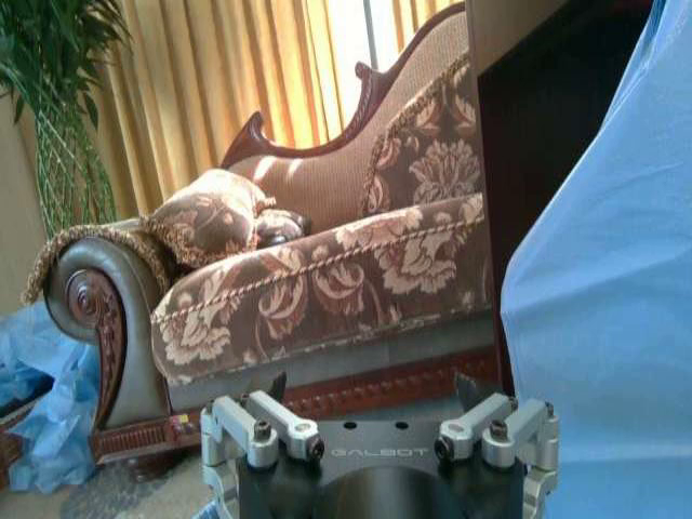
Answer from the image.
please estimate depth for point (x=55, y=407)
A rough figure will do.
120 cm
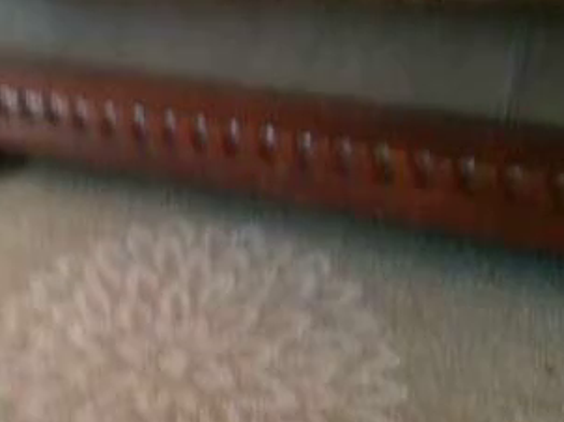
please estimate depth for point (x=413, y=286)
A rough figure will do.
70 cm
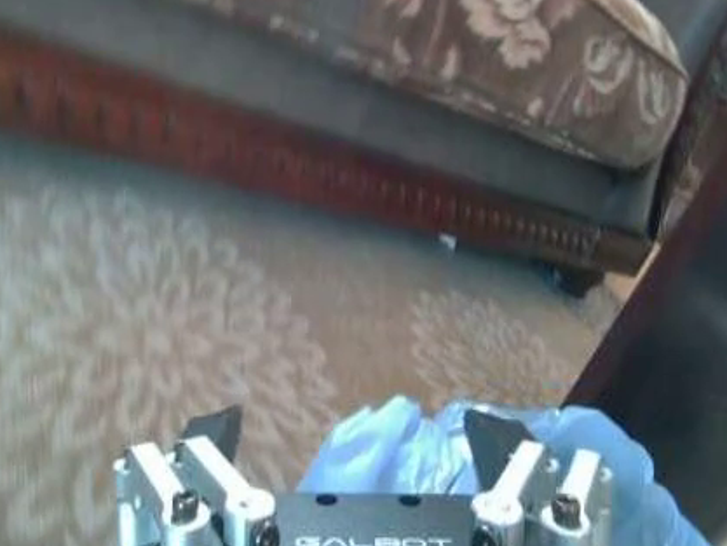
please estimate depth for point (x=675, y=423)
A rough figure will do.
72 cm
